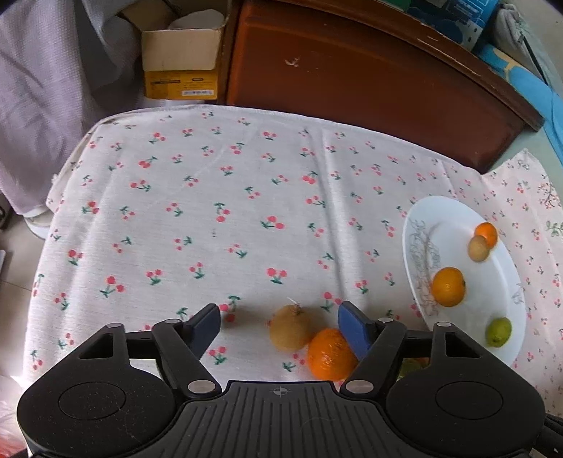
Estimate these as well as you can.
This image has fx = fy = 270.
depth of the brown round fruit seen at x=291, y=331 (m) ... 0.151
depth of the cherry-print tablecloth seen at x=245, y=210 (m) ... 0.218
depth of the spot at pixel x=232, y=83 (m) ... 0.272
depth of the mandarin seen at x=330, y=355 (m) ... 0.141
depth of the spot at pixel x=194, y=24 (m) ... 0.405
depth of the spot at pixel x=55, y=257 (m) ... 0.152
